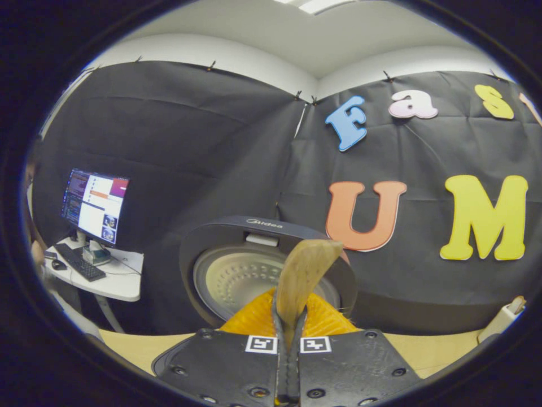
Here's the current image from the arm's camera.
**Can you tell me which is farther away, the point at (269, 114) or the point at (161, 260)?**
point at (269, 114)

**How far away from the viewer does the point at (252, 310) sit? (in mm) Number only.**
101

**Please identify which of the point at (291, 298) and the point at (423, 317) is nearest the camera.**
point at (291, 298)

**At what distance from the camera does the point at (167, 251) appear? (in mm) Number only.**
904

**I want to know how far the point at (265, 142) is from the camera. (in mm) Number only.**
1122

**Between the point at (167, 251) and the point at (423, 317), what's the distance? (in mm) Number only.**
1235

